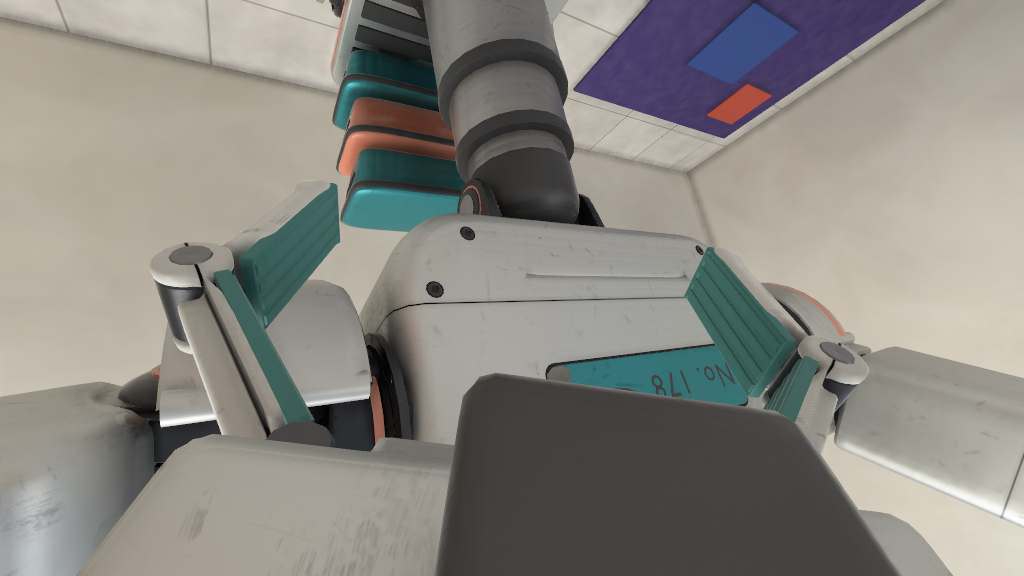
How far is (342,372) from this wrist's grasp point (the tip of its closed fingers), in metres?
0.106

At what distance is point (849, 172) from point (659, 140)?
798 millimetres

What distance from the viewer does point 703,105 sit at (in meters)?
1.880

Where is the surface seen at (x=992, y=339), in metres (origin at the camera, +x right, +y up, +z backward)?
(1.650, -0.177, -1.473)

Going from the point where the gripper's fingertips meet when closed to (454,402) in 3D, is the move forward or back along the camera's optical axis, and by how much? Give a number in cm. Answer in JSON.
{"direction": "forward", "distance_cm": 8.0}

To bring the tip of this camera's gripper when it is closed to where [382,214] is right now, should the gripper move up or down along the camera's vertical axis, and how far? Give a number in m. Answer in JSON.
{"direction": "up", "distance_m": 0.092}

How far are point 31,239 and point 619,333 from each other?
50.58 inches

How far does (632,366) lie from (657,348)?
4.1 cm

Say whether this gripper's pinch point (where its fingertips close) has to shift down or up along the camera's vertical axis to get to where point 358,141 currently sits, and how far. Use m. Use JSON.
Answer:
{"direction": "up", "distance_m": 0.191}

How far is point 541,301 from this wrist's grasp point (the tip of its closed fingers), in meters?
0.153

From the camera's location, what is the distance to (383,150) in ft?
2.044

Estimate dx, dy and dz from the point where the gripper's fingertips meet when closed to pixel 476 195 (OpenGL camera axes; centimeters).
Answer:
(-4.1, 7.6, -26.6)

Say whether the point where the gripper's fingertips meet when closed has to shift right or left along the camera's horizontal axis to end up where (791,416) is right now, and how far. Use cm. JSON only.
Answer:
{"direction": "right", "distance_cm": 5.8}

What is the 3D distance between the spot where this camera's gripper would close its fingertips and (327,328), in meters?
0.112

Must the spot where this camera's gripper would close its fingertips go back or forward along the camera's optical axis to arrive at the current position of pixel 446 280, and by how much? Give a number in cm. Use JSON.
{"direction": "forward", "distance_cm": 11.6}

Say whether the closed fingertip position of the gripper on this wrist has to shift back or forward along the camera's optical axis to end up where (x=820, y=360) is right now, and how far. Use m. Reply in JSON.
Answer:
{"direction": "back", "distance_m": 0.055}

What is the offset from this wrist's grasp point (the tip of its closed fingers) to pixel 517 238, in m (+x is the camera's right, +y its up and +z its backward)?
(0.000, 0.021, -0.167)

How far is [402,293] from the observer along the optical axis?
0.273 m

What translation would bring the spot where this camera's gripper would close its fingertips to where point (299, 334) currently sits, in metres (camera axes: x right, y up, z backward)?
(-0.106, -0.040, -0.033)

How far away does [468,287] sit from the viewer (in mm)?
294
